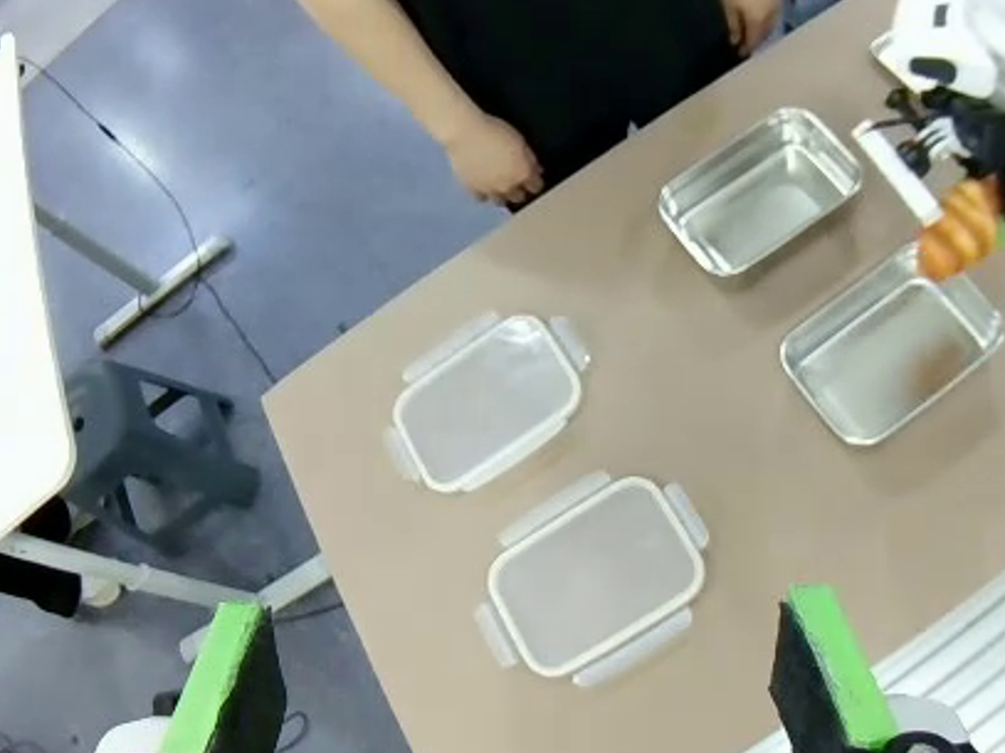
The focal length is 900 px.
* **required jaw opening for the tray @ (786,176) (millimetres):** 113
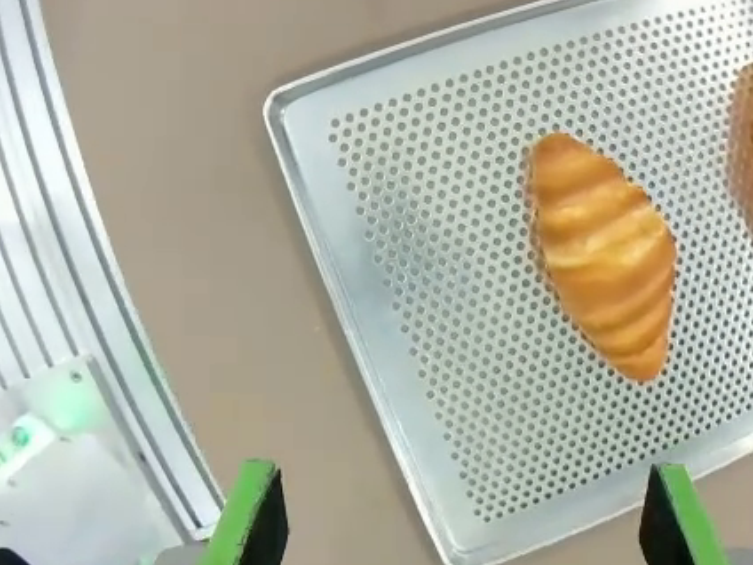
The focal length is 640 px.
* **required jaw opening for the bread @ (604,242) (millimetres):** 67
